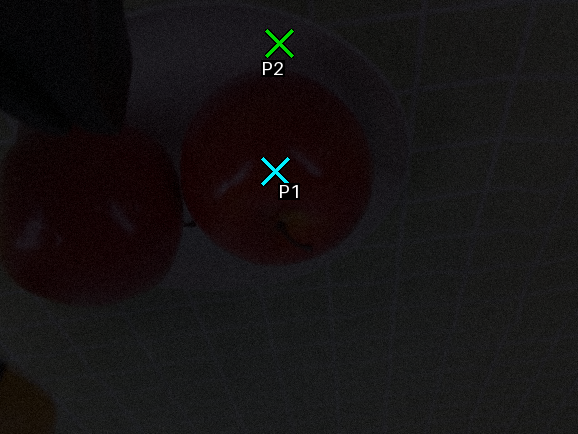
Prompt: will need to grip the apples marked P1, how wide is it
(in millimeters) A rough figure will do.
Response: 78 mm

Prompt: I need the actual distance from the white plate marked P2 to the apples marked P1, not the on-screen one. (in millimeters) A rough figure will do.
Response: 68 mm

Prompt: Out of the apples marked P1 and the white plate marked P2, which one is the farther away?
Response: The white plate

